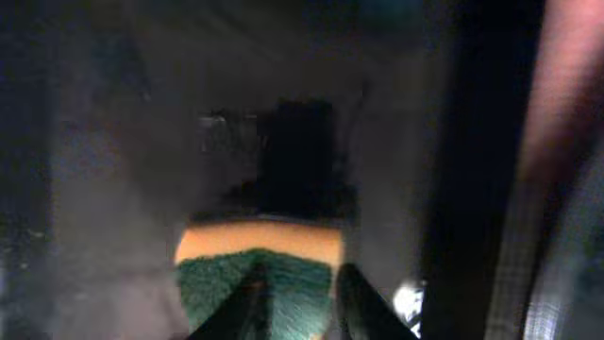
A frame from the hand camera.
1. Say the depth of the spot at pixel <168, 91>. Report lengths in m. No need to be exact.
0.12 m
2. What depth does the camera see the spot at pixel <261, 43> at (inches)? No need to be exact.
5 in
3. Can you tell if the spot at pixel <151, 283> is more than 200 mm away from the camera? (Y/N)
N
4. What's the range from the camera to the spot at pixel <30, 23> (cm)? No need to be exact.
11 cm
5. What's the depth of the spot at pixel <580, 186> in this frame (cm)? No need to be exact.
13 cm
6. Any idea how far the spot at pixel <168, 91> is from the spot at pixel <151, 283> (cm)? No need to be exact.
8 cm
